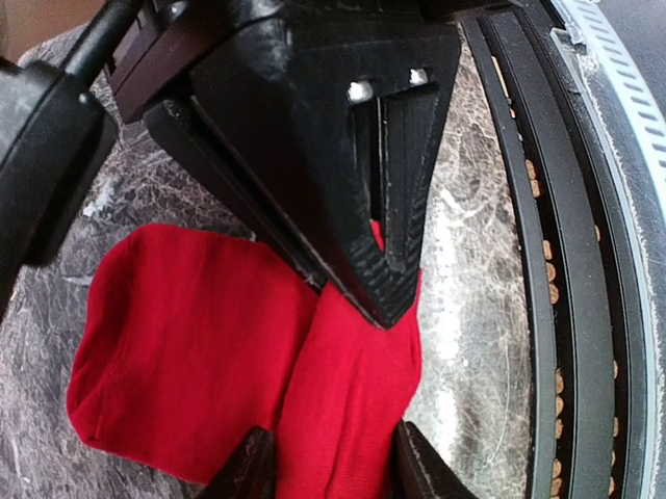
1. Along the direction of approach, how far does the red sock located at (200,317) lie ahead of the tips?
2.9 centimeters
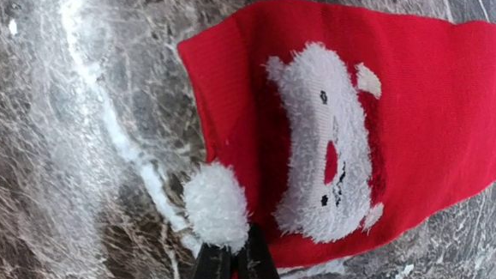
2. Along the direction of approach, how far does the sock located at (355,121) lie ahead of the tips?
2.4 centimeters
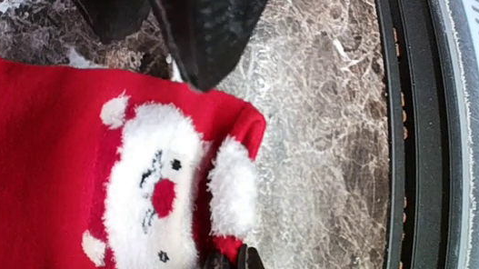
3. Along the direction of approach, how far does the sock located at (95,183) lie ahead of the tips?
1.0 centimeters
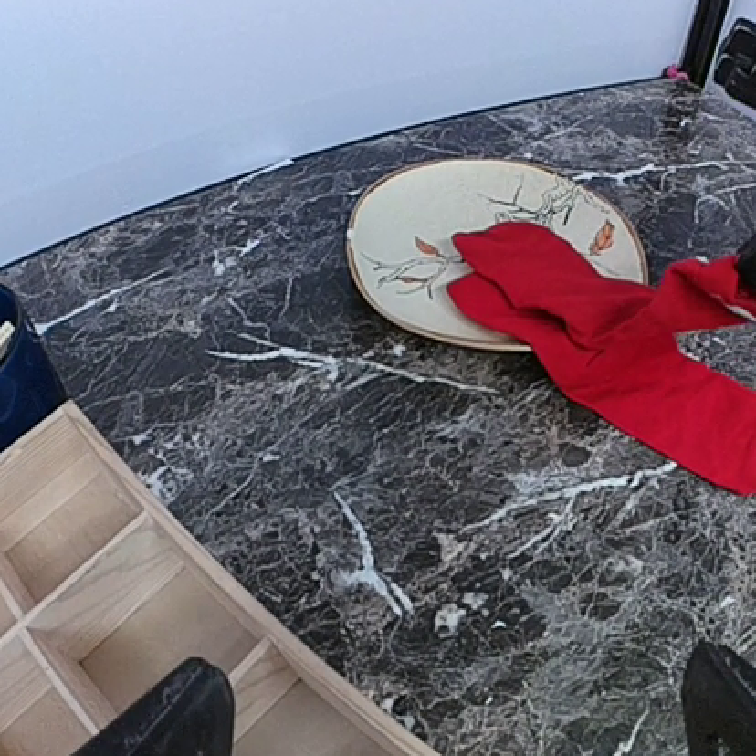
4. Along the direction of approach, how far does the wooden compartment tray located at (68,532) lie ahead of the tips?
14.7 centimeters
